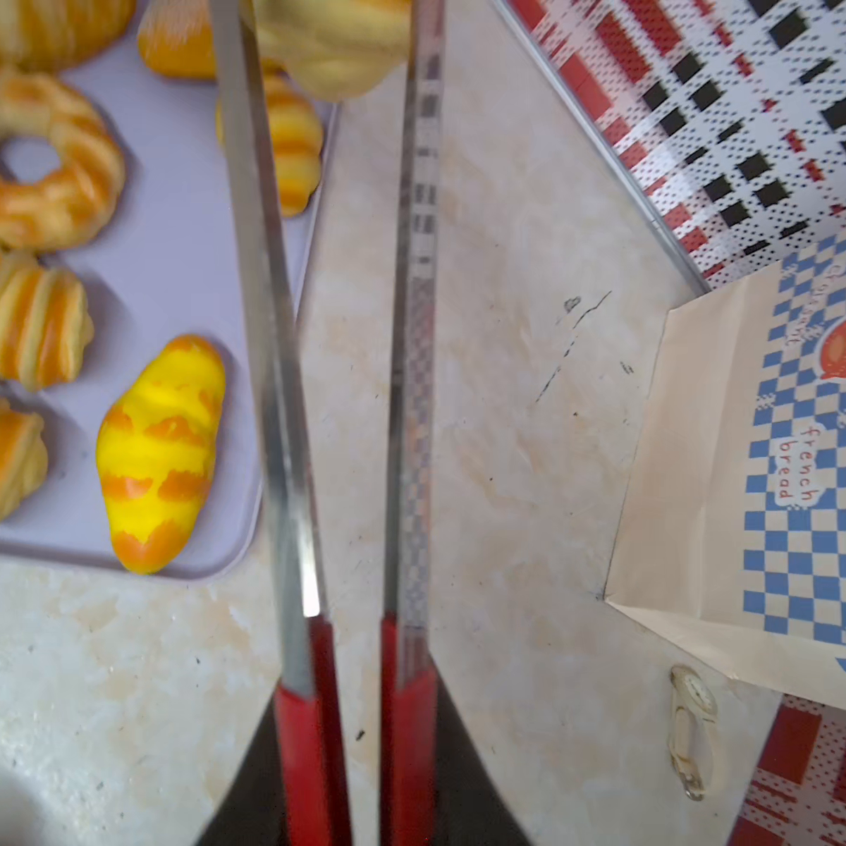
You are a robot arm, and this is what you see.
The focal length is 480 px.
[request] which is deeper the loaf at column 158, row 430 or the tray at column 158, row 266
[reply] The tray, I'd say.
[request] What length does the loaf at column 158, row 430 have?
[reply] close to 11.9 cm
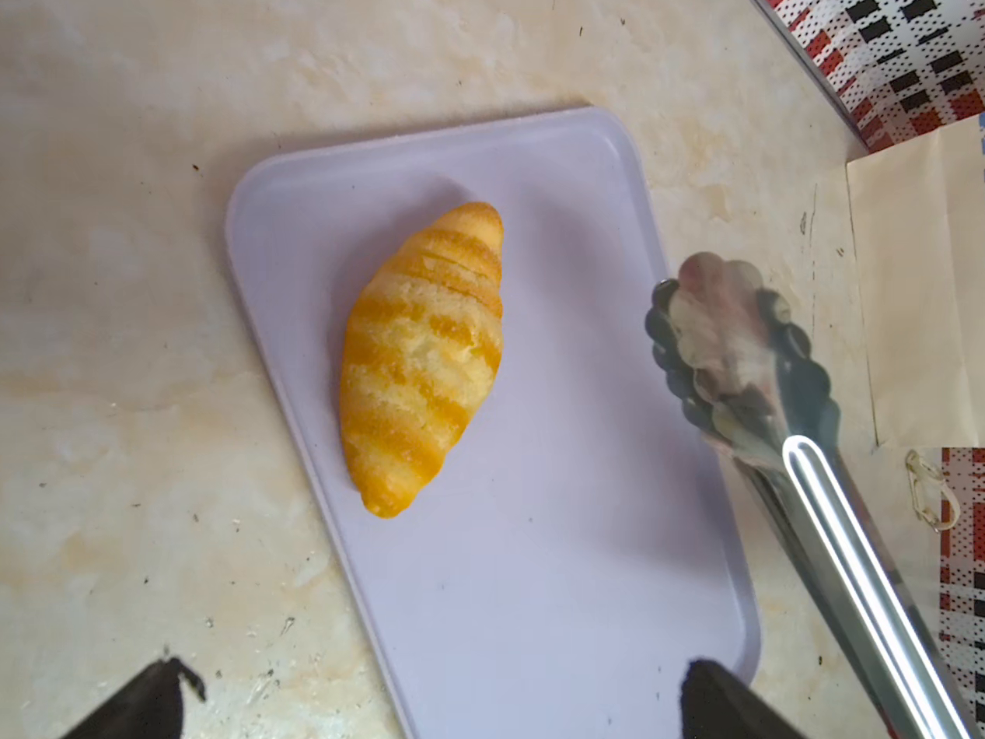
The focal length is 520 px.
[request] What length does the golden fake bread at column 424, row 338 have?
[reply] close to 11.7 cm
